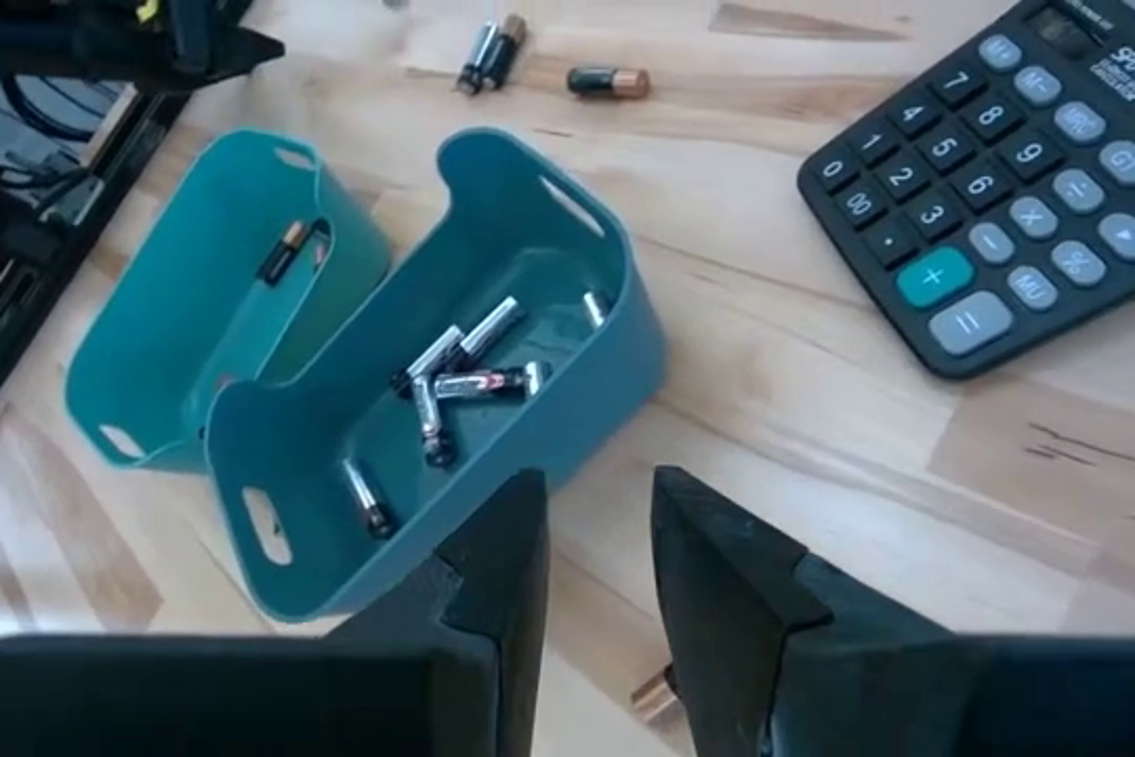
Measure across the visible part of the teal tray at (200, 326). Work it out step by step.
True size ≈ 20.8 cm
Opposite edges: (89, 439), (331, 174)
Apparent size = √((331 - 89)² + (439 - 174)²) = 359 px
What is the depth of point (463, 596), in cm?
6.5
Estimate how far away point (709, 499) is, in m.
0.093
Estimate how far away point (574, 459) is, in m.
0.287
